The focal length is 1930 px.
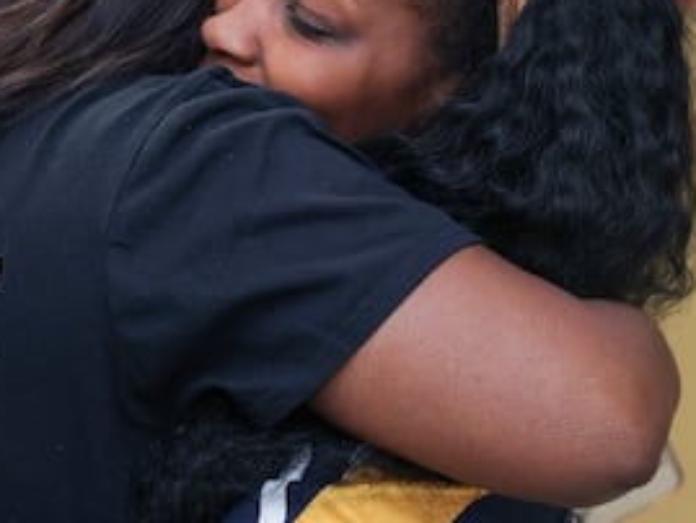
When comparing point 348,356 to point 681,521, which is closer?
point 348,356

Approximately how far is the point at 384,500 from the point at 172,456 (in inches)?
4.8

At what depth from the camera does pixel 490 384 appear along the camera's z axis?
1041 millimetres

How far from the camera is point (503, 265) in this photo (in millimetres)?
1074

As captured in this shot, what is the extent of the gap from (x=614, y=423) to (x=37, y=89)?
392 millimetres

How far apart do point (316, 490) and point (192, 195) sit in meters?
0.18

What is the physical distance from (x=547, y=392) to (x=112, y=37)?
36cm

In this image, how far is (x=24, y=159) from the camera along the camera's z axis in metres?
1.11

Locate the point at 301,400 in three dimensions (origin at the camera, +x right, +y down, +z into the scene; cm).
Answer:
(-3, 7, 105)

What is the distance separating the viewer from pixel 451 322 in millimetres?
1035

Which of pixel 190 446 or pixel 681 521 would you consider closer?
pixel 190 446

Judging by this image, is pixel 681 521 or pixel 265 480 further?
pixel 681 521

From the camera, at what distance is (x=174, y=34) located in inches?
48.1

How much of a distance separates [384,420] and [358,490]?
0.06 m

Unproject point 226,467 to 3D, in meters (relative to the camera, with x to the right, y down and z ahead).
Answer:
(-0.07, 0.12, 1.08)

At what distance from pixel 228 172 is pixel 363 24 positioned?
0.16m

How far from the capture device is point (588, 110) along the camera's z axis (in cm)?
114

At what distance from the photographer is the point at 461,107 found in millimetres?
1148

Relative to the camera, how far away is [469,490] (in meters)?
1.12

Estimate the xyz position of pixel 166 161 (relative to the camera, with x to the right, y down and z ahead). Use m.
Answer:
(-0.10, -0.05, 1.06)

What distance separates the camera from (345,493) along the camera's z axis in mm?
1088
